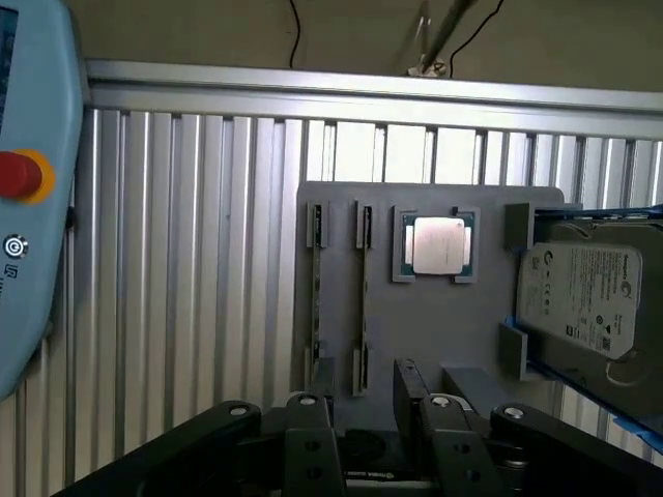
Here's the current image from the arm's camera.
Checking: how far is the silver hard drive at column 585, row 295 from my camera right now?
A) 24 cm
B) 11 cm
A
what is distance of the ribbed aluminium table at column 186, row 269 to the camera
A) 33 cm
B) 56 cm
A
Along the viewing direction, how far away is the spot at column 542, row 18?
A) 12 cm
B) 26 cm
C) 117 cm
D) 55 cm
C
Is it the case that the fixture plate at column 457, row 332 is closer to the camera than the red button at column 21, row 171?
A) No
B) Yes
A
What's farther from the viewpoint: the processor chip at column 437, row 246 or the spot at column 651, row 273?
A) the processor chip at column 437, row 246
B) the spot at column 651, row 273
A
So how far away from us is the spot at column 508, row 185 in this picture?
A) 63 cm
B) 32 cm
B
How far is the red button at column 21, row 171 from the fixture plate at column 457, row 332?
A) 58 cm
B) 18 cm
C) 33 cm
C
